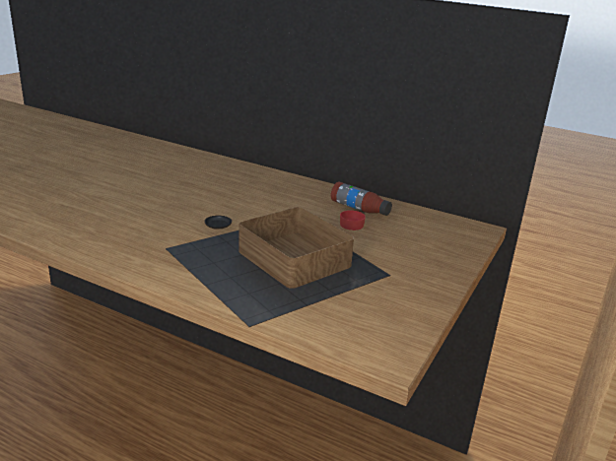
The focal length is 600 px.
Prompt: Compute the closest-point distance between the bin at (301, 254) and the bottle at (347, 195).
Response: 16.3 centimetres

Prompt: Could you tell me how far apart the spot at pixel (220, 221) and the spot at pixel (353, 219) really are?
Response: 26.6 centimetres

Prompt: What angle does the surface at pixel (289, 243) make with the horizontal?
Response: 0 degrees

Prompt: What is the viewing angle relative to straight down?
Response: 64 degrees

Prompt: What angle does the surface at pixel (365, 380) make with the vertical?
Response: 1 degree

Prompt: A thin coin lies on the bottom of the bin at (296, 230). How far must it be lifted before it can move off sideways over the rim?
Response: 5.3 centimetres

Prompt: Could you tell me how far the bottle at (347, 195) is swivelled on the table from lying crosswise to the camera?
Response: 37 degrees

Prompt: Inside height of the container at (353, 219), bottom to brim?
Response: 1.6 centimetres

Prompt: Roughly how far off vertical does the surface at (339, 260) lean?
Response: 0 degrees

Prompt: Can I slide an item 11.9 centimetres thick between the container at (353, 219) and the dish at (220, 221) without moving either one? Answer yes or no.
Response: Yes

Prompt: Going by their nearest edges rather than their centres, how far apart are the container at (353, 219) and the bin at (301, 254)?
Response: 8.9 centimetres

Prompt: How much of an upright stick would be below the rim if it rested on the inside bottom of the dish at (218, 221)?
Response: 0.7 centimetres

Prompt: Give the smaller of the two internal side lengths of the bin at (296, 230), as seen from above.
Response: 13.6 centimetres

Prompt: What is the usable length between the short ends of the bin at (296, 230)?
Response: 15.6 centimetres

